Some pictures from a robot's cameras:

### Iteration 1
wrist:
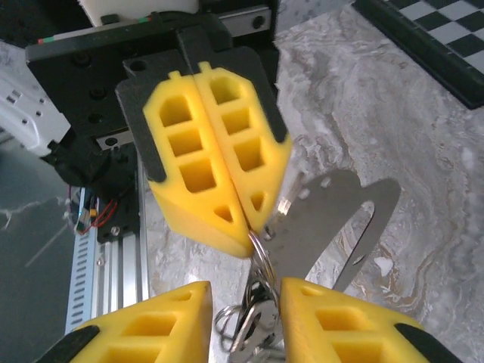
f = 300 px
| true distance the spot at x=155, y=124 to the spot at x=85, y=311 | 420 mm |

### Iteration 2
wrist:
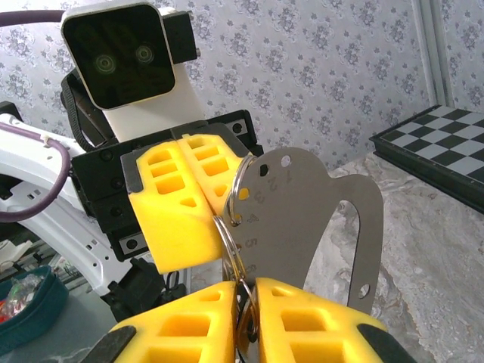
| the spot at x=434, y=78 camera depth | 725 mm |

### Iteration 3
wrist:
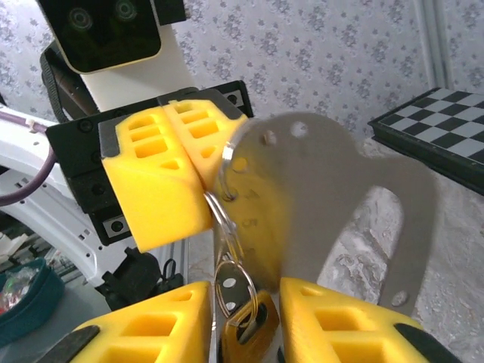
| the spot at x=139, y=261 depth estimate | 455 mm |
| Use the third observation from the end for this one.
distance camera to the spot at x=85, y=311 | 410 mm |
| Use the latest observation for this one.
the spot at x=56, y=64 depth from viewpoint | 184 mm |

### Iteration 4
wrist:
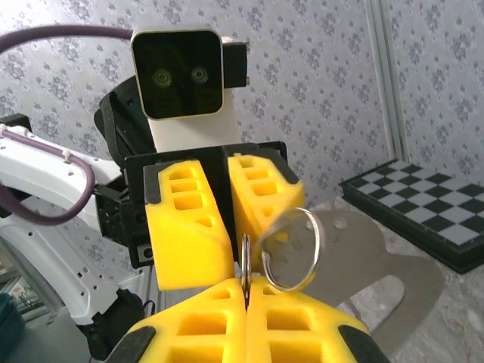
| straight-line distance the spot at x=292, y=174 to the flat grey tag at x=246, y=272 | 56 mm |
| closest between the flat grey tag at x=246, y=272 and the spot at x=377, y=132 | the flat grey tag at x=246, y=272 |
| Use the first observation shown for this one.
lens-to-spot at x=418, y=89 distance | 451 mm |
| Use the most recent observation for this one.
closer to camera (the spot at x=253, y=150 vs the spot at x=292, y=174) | the spot at x=292, y=174 |

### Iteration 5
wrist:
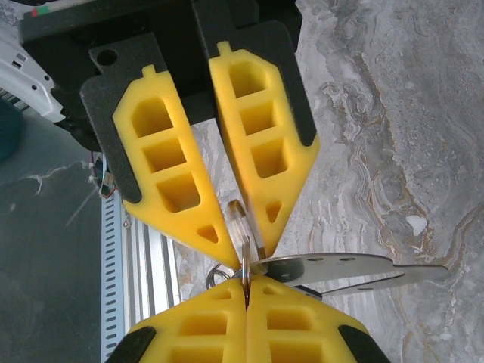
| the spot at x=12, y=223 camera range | 573 mm |
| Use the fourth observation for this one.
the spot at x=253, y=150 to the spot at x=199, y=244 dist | 73 mm |
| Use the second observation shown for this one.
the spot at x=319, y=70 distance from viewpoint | 693 mm |

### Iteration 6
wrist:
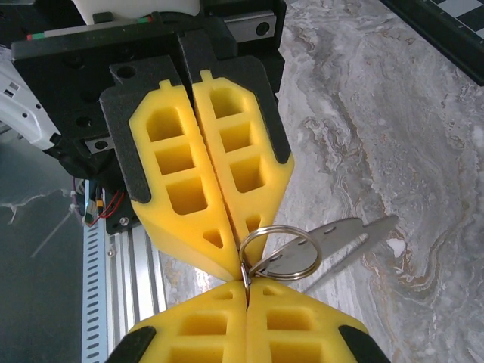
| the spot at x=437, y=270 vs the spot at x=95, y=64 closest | the spot at x=95, y=64 |
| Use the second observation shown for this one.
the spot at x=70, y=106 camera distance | 212 mm |
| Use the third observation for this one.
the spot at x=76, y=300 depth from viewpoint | 700 mm |
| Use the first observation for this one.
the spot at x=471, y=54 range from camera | 406 mm |
